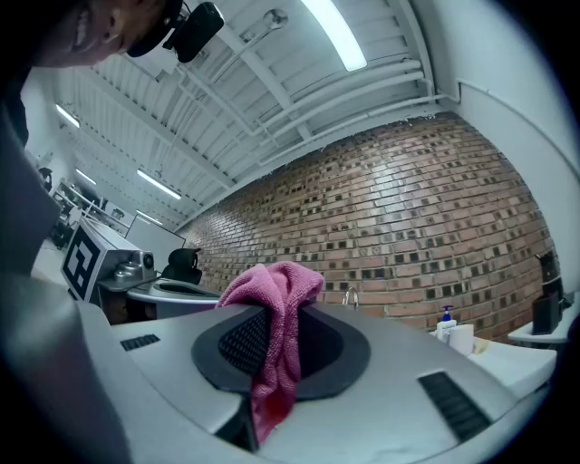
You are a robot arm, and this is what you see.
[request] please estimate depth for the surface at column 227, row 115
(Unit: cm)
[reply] roughly 145.7 centimeters
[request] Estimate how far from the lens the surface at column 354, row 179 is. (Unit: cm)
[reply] roughly 94.1 centimeters
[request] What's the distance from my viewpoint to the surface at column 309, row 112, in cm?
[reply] roughly 119.7 centimeters
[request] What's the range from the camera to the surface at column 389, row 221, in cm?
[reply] roughly 67.4 centimeters
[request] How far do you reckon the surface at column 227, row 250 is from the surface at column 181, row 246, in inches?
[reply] roughly 72.4 inches
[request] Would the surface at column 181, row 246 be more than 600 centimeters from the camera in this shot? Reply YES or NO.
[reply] NO
